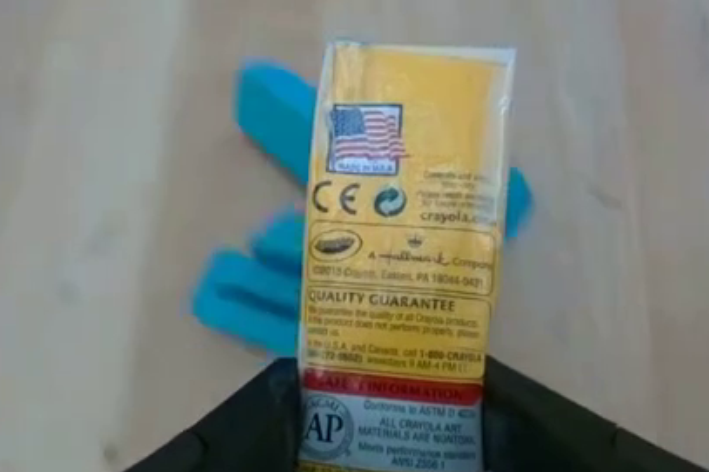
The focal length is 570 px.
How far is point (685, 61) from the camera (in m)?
0.173
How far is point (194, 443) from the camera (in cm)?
7.1
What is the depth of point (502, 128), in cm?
9.5
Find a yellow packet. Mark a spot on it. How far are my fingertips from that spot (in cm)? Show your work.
Where the fingertips would meet: at (379, 375), depth ≈ 11.0 cm
Yellow packet: at (405, 255), depth ≈ 9.5 cm
Ahead = object depth - fingertip depth = 9.5 - 11.0 = -1.5 cm
Right of the fingertips ≈ 0.3 cm
Down from the fingertips ≈ -2.3 cm
Straight-line distance = √(ahead² + right² + down²) = √((-1.5)² + 0.3² + (-2.3)²) = 2.8 cm
